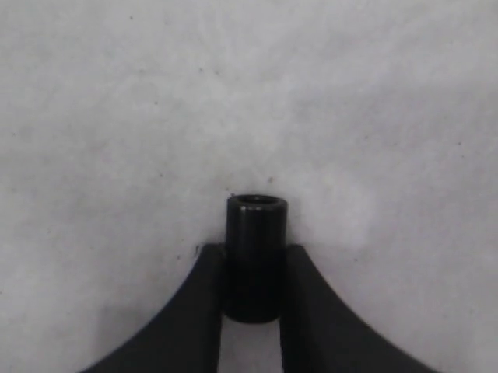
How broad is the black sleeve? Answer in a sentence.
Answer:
From the image, the width of the black sleeve is estimated at 17 mm.
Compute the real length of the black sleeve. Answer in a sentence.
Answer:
In the real world, the longest dimension of the black sleeve is about 37 mm.
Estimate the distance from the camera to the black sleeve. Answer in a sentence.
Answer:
Measured from the camera, the black sleeve is 106 mm away.
